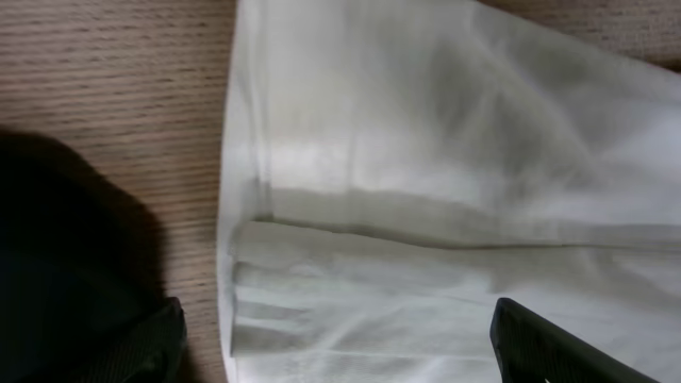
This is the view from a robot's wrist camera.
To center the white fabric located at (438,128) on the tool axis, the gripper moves 3 cm to the right and 4 cm up.
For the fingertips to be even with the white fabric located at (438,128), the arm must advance 4 cm.
